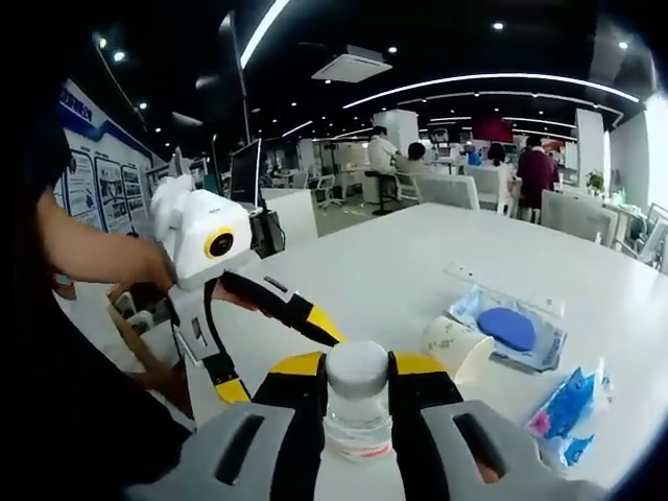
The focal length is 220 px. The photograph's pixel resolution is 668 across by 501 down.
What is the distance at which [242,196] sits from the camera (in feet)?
2.531

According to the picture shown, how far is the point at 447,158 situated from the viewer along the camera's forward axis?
3231mm

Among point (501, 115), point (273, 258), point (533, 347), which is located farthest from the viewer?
point (501, 115)

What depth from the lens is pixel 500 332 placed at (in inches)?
10.92

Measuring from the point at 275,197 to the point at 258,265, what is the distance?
2.040 meters

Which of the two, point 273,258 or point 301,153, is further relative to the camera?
point 301,153

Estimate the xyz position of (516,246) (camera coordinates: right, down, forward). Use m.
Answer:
(0.508, -0.025, 0.561)

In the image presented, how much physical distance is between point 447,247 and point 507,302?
298 mm

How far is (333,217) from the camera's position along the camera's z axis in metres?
3.740

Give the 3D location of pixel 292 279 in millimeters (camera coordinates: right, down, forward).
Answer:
(-155, 62, 548)

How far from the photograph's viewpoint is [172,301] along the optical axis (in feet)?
0.413

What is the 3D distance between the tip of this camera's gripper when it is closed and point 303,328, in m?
0.085

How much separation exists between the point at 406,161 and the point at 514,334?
2.599 meters

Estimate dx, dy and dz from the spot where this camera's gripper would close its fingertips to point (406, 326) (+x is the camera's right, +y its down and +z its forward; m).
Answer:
(0.078, 0.066, 0.228)

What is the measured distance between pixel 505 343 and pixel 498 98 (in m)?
5.782

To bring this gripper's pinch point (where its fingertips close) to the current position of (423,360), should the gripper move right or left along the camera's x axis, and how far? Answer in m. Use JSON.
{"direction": "right", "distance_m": 0.022}

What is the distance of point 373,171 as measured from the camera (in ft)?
11.789

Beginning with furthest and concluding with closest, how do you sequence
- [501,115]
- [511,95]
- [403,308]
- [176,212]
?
[501,115] → [511,95] → [403,308] → [176,212]

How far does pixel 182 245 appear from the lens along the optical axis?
0.369 ft

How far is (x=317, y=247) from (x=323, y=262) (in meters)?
0.118

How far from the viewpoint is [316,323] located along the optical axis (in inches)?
7.56

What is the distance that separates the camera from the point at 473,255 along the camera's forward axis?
1.808ft

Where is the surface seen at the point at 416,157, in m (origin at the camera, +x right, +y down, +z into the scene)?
(0.742, -1.146, 2.358)

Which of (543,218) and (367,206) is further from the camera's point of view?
(367,206)

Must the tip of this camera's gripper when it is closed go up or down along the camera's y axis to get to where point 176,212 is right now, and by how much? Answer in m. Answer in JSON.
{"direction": "up", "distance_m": 0.084}

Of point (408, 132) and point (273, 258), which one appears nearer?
point (273, 258)

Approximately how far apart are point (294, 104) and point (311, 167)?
172.9 cm
